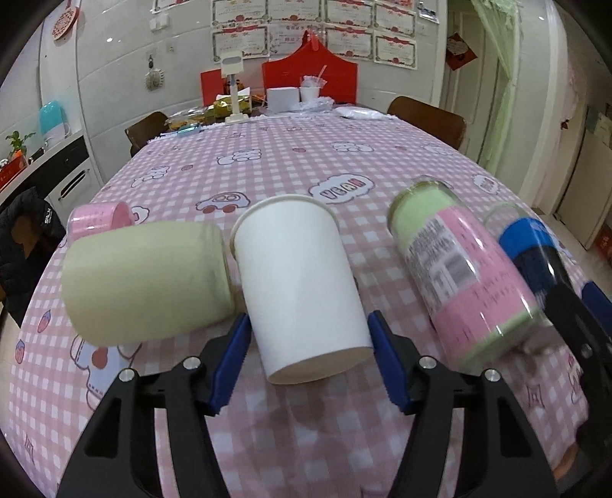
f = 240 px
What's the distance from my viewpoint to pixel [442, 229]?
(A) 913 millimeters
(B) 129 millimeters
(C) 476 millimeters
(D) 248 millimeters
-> (B)
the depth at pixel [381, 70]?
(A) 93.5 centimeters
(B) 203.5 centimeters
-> (A)
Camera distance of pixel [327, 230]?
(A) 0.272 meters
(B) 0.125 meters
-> (B)
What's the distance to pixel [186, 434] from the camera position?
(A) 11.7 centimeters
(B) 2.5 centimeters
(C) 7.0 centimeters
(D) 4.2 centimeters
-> (D)
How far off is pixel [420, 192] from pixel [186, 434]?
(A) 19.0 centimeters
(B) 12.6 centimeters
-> (A)
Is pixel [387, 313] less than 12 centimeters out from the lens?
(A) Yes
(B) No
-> (B)
